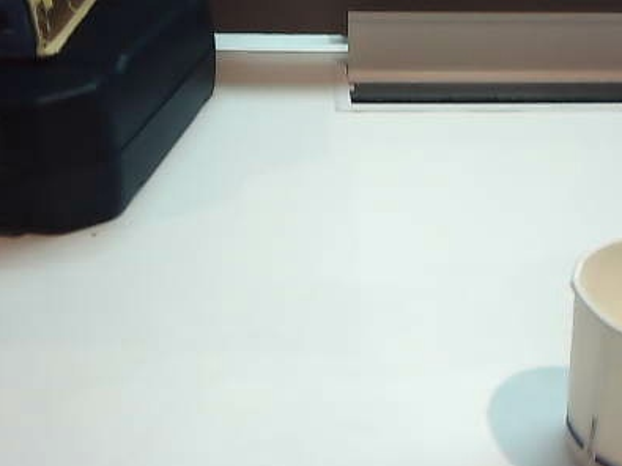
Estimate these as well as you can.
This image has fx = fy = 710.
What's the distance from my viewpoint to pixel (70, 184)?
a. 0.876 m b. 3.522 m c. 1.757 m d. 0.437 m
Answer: d.
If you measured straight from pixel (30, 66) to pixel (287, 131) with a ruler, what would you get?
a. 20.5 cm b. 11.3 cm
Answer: a.
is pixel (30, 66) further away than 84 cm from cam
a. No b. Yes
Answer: a.
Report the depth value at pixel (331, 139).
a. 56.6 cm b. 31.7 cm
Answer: a.
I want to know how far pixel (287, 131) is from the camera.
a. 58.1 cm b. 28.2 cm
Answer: a.
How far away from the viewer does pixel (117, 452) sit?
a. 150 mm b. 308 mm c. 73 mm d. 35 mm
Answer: b.
